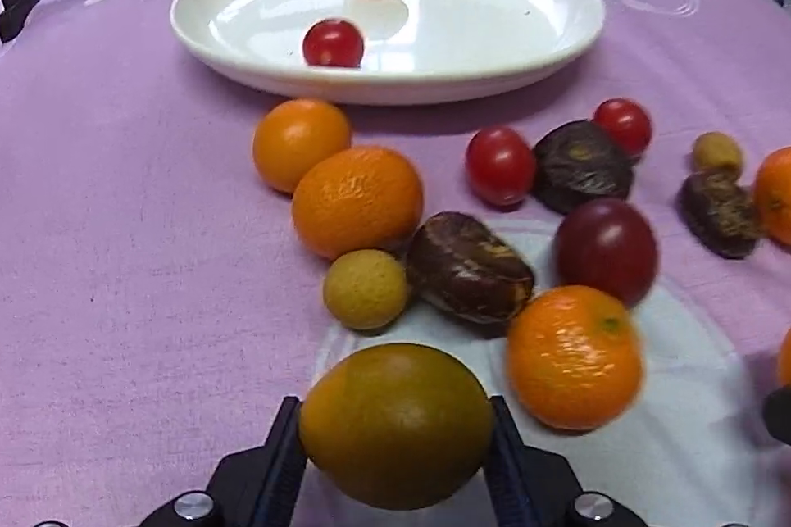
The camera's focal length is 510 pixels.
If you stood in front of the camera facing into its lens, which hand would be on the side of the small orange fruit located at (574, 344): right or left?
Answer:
Left.
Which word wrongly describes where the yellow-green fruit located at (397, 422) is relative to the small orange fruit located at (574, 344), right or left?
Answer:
Right.
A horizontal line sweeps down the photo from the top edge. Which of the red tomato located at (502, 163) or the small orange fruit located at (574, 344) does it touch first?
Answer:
The red tomato.
